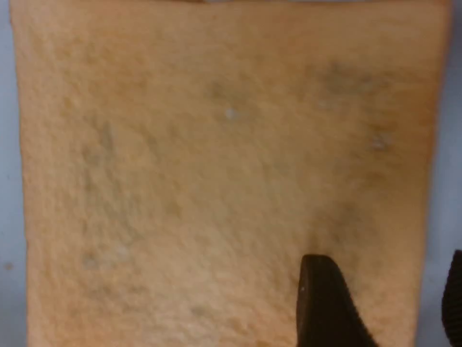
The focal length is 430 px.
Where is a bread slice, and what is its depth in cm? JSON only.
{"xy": [228, 118], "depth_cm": 11.3}
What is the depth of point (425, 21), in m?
0.106
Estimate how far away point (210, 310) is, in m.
0.121
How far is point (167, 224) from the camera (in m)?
0.118
